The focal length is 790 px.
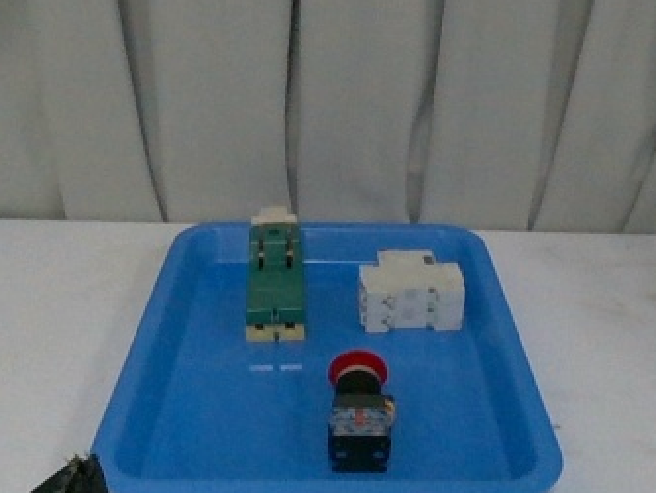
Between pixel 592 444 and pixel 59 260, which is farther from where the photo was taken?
pixel 59 260

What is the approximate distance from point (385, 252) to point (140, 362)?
0.736 feet

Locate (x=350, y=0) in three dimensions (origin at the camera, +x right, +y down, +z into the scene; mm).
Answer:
(18, -195, 640)

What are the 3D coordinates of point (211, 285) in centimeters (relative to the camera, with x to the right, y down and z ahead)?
(-9.8, 3.4, 66.4)

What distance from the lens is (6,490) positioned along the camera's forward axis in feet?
1.495

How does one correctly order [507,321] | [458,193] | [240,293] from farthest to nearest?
[458,193], [240,293], [507,321]

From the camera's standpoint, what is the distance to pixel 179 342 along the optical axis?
58.2 centimetres

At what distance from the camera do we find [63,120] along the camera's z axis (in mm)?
704

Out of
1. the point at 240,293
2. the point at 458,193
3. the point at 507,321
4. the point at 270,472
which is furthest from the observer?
the point at 458,193

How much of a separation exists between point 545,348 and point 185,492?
0.300 metres

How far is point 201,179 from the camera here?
732mm

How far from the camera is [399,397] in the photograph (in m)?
0.532

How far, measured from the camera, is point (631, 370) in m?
0.562

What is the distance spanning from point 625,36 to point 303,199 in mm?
309

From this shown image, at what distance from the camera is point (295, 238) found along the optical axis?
0.650 metres

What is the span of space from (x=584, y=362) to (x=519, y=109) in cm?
23.1

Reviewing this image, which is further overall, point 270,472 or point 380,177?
point 380,177

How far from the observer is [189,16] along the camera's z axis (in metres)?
0.649

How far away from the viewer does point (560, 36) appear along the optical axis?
0.660 meters

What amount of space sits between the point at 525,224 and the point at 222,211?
28.8 centimetres

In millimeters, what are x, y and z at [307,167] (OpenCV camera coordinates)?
(-18, -70, 717)

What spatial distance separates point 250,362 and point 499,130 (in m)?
0.303

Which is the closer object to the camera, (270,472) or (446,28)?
(270,472)
